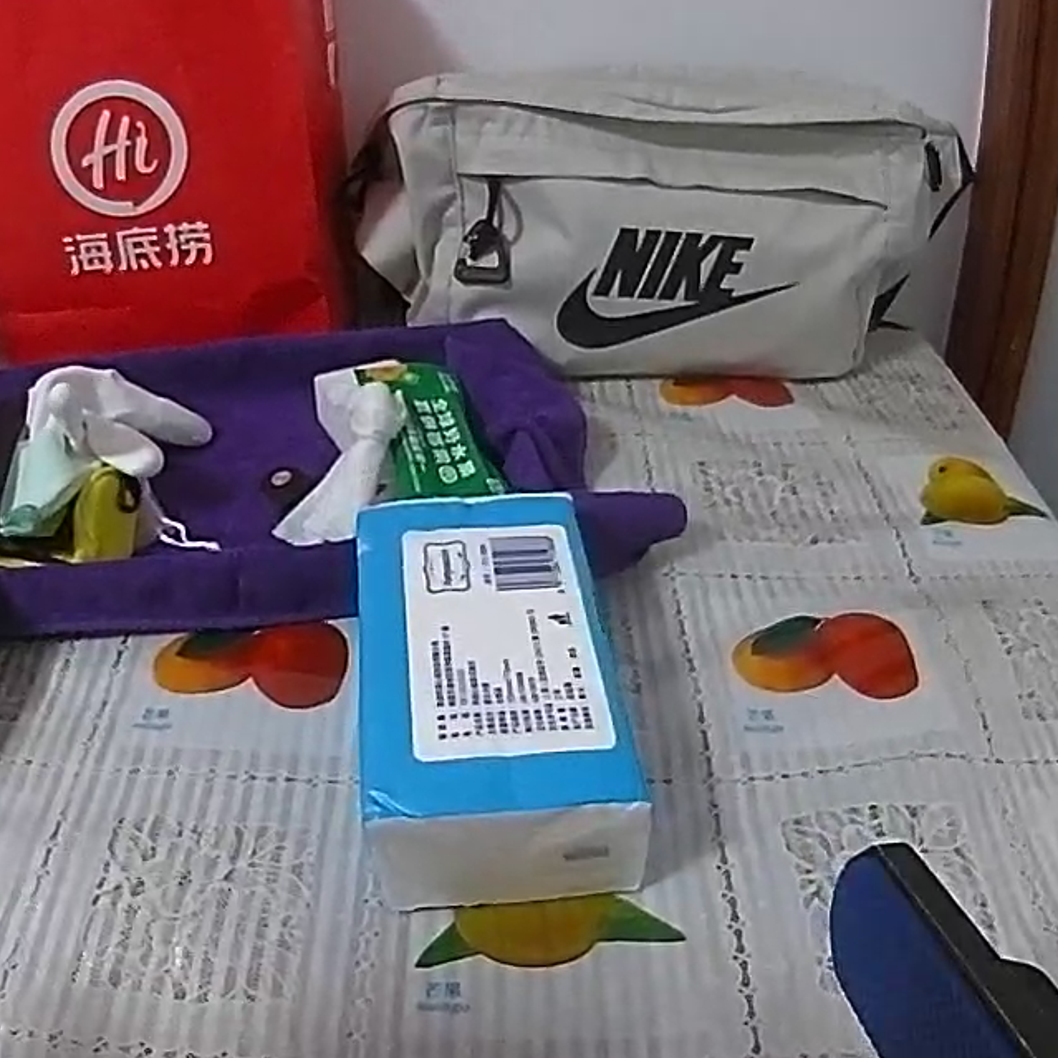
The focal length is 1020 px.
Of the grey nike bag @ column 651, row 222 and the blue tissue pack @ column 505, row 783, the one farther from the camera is the grey nike bag.
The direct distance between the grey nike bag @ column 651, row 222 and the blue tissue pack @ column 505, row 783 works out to 0.374 m.
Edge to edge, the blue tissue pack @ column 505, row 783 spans 0.086 m.
